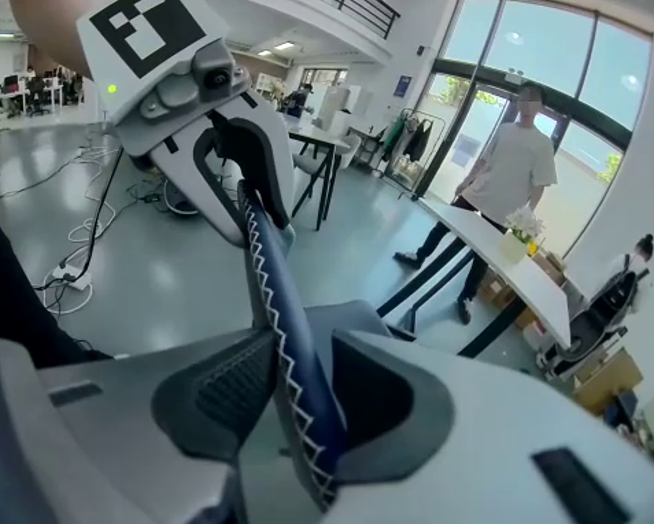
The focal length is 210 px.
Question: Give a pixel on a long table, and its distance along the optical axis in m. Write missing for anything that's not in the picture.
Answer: (x=498, y=253), 0.67 m

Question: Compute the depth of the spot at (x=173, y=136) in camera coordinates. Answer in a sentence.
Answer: The camera sees the spot at (x=173, y=136) at a depth of 0.09 m.

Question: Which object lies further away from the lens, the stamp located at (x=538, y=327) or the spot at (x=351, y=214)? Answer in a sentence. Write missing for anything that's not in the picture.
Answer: missing

